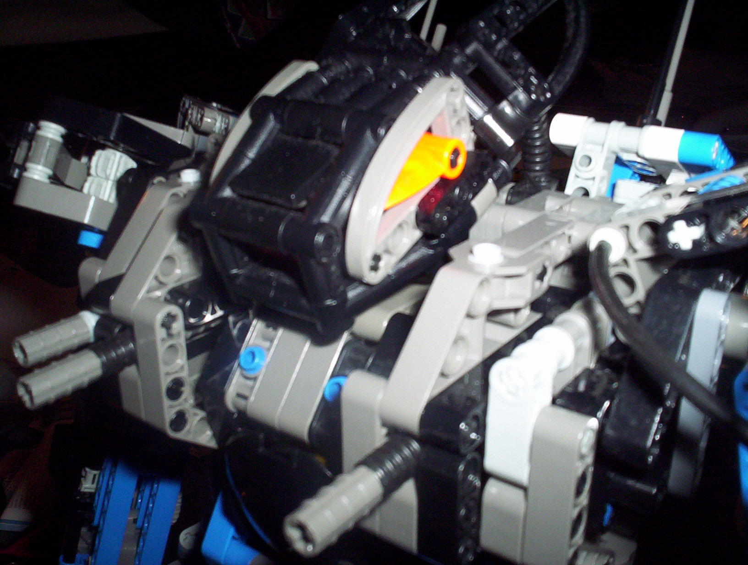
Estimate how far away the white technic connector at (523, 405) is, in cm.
13.9
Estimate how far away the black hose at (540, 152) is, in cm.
22.0
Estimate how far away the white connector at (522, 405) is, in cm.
13.9
